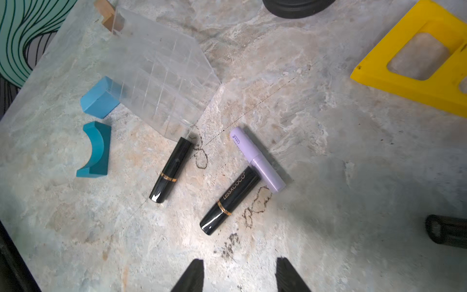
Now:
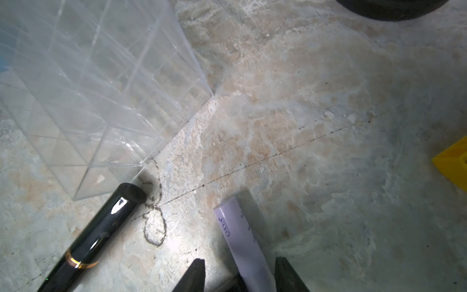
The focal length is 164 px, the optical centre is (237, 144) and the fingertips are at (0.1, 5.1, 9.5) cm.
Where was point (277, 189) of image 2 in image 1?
[264, 120]
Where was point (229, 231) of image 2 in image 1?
[238, 139]
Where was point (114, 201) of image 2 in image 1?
[180, 142]
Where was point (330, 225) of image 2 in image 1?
[298, 129]
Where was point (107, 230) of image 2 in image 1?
[179, 158]
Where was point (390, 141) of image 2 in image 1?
[323, 75]
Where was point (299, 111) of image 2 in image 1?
[268, 77]
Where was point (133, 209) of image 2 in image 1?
[189, 150]
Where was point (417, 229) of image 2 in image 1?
[352, 117]
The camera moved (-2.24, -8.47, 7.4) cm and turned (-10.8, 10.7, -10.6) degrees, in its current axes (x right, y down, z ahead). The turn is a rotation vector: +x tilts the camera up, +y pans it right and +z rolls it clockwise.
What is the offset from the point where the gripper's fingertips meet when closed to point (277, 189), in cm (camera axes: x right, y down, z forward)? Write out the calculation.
In image 1: (264, 120)
Lens distortion: small
Corrected for the turn = (264, 120) rotated by (10.8, -10.7, 10.6) degrees = (241, 91)
Parallax in y = 91 - 189 = -98 px
Pixels from centre = 91 - 144 = -53 px
Depth = (focal length * move down - pixels from centre * move ahead) / parallax = (164 * (-8.47) - (-53) * 7.4) / (-98) = (-1389.08 - (-392.2)) / (-98) = -996.88 / (-98) = 10.2 cm
Right of the camera ~ 2.5 cm
Down from the camera ~ 2.6 cm
Offset = (right, down, depth) - fingertips = (2.5, 2.6, 10.2) - (0.1, 5.1, 9.5) = (2.4, -2.5, 0.7) cm
Would closing now pinch that exact spot? no
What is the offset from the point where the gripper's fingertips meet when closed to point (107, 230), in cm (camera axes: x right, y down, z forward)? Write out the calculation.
In image 1: (179, 158)
Lens distortion: small
Corrected for the turn = (179, 158) rotated by (10.8, -10.7, 10.6) degrees = (142, 112)
Parallax in y = 112 - 230 = -118 px
Pixels from centre = 112 - 144 = -32 px
Depth = (focal length * move down - pixels from centre * move ahead) / parallax = (164 * (-8.47) - (-32) * 7.4) / (-118) = (-1389.08 - (-236.8)) / (-118) = -1152.28 / (-118) = 9.8 cm
Right of the camera ~ -7.8 cm
Down from the camera ~ 4.8 cm
Offset = (right, down, depth) - fingertips = (-7.8, 4.8, 9.8) - (0.1, 5.1, 9.5) = (-7.9, -0.3, 0.3) cm
Would closing now pinch that exact spot? no
